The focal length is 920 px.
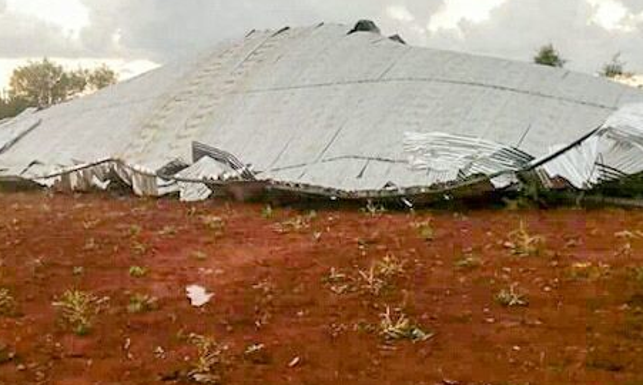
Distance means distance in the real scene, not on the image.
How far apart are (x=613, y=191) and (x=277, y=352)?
4201mm

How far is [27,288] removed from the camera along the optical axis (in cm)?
530

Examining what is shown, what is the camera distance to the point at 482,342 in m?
3.92

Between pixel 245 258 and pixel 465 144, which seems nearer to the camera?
pixel 245 258

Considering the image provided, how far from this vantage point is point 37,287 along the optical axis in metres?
5.33

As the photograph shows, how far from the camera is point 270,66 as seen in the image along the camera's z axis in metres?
10.8

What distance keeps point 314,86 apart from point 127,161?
220 cm

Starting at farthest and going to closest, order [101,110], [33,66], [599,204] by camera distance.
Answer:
[33,66]
[101,110]
[599,204]

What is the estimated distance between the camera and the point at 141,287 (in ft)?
17.1

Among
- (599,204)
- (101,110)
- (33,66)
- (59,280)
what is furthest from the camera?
(33,66)

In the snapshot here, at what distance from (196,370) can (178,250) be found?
2595 mm

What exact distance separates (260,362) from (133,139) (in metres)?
7.10

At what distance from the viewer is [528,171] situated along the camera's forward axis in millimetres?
7091

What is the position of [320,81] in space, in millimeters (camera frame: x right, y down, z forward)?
(-15, -1194, 9900)

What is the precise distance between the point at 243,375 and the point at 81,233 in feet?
12.4

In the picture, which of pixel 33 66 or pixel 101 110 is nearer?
pixel 101 110

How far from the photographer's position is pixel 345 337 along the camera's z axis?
406 centimetres

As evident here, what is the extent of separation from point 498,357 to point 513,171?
358 cm

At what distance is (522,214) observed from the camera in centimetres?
694

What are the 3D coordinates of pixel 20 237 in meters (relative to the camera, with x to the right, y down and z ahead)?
(-2.31, 0.34, 7.06)

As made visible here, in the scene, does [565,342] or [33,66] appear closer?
[565,342]

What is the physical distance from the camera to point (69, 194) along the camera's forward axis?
9.92m

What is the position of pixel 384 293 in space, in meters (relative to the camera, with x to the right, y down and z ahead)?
(0.33, 0.52, 4.77)
